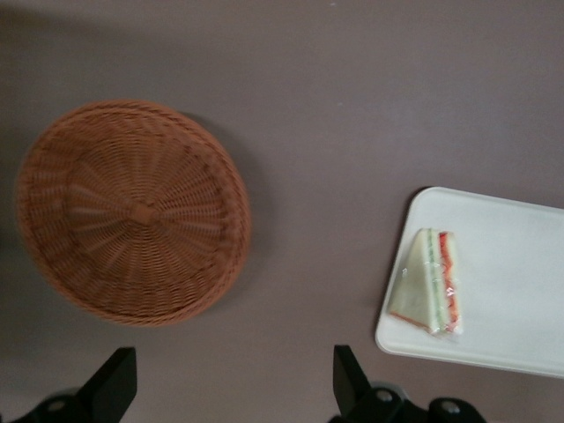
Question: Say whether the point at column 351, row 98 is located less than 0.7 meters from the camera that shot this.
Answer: yep

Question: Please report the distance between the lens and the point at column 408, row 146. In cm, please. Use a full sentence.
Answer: Relative to the camera, the point at column 408, row 146 sits at a depth of 46.4 centimeters.

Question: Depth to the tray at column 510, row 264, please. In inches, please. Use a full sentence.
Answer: Looking through the camera, the tray at column 510, row 264 is about 20.0 inches away.

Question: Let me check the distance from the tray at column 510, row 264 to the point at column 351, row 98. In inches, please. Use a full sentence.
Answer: The distance separating the tray at column 510, row 264 and the point at column 351, row 98 is roughly 13.6 inches.

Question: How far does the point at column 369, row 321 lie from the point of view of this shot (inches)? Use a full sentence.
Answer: The camera sees the point at column 369, row 321 at a depth of 20.7 inches.

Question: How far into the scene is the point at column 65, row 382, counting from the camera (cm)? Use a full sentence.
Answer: The range from the camera to the point at column 65, row 382 is 53.9 centimeters.

